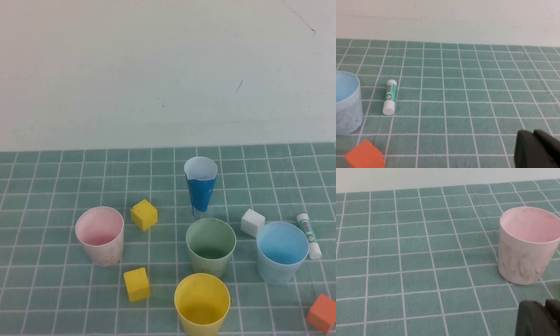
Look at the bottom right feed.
The maximum extent of the pink cup seen at (530, 245) is roughly 0.105 m.
